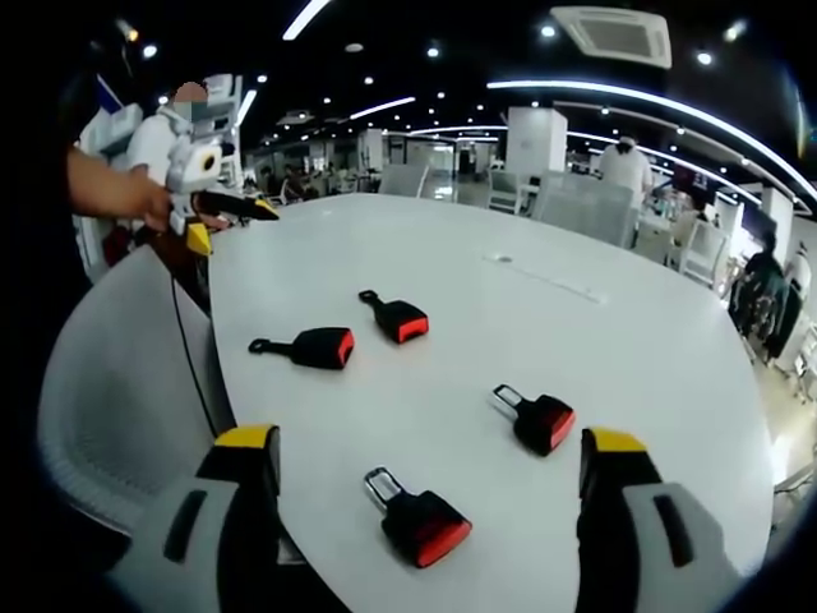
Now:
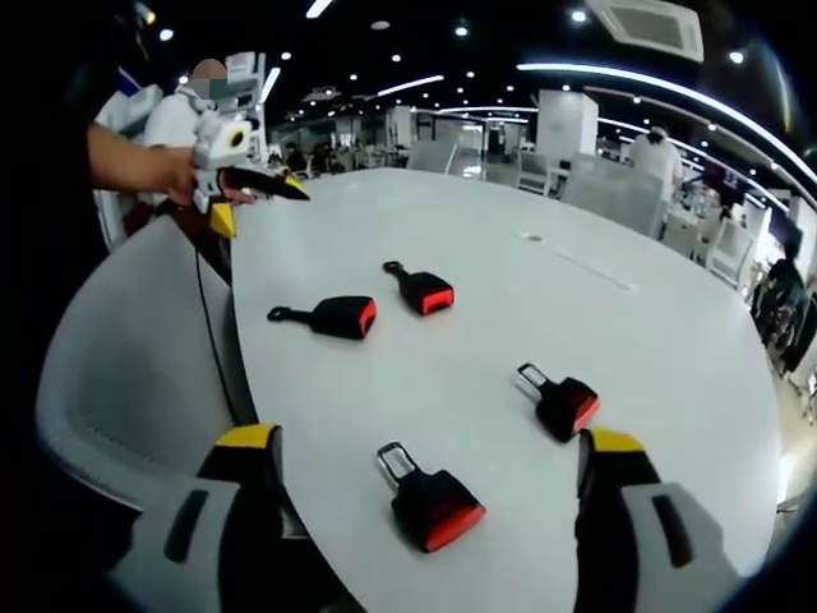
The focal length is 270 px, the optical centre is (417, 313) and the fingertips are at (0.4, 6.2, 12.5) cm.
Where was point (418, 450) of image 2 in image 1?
[401, 473]
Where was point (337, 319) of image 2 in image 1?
[316, 351]
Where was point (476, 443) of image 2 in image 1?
[458, 464]
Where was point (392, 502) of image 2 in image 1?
[382, 523]
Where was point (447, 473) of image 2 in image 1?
[432, 493]
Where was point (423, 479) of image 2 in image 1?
[409, 500]
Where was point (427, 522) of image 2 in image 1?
[417, 540]
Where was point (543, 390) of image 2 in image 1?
[518, 408]
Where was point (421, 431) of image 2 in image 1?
[404, 456]
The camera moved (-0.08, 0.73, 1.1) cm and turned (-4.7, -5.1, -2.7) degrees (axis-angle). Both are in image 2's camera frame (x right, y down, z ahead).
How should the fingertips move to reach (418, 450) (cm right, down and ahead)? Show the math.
Same point in image 1: (401, 473)
Lens distortion: too large to triangulate
Depth by eye ≈ 19.8 cm
Right of the camera ≈ 0.0 cm
Down from the camera ≈ 11.1 cm
Offset = (right, down, depth) - fingertips = (0.0, 11.1, 19.8) - (0.4, 6.2, 12.5) = (-0.4, 4.9, 7.3) cm
Between the fingers? no
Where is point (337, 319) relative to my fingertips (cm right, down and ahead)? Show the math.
Same point in image 1: (316, 351)
Lens distortion: small
Without the rotation = (316, 351) rotated by (4.7, 5.1, 2.7) degrees = (342, 324)
Shift in x = 342 - 337 = 5 px, too small to triangulate
Depth by eye ≈ 29.8 cm
Right of the camera ≈ -9.1 cm
Down from the camera ≈ 0.8 cm
Offset = (right, down, depth) - fingertips = (-9.1, 0.8, 29.8) - (0.4, 6.2, 12.5) = (-9.5, -5.4, 17.3) cm
Between the fingers? no
